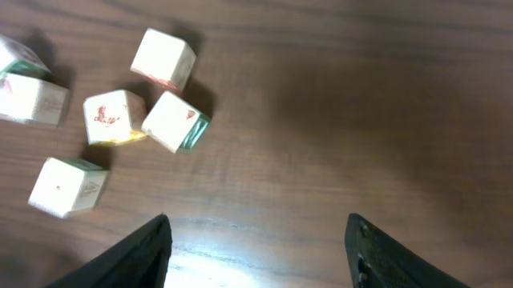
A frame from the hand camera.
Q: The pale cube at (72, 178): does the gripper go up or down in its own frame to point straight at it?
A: Down.
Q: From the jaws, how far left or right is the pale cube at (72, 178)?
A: 12.7 centimetres left.
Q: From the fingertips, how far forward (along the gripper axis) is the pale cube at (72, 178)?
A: Approx. 8.0 centimetres.
